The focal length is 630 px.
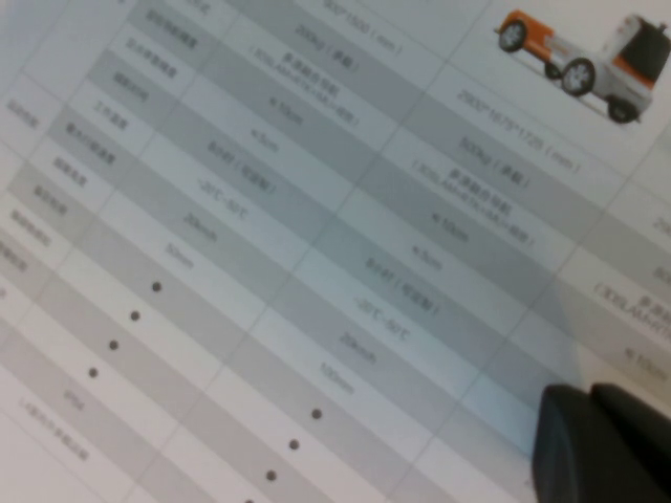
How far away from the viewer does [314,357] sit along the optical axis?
0.132 metres

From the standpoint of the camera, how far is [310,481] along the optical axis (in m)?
0.131

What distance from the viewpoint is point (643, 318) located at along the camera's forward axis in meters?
0.123

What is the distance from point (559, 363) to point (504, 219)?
3.0cm

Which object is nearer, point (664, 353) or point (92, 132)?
point (664, 353)

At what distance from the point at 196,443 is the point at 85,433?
25 millimetres

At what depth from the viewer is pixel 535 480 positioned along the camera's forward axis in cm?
12.1

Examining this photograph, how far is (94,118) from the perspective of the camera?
0.471 ft

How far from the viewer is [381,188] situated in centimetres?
13.3

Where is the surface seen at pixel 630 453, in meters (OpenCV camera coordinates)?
(0.042, 0.027, 0.091)

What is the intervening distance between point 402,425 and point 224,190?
0.062 meters

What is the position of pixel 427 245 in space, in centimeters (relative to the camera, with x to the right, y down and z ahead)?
(1.9, -0.4, 13.1)

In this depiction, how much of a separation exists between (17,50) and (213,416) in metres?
0.096

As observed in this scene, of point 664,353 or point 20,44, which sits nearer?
point 664,353

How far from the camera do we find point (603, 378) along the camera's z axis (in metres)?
0.123

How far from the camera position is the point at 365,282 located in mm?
132

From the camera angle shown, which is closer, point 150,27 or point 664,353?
point 664,353

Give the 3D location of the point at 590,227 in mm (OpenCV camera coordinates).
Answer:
(51, -7, 126)

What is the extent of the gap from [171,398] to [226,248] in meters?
0.034

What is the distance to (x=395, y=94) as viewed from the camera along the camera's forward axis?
134 millimetres

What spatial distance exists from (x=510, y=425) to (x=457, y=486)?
1.6 cm
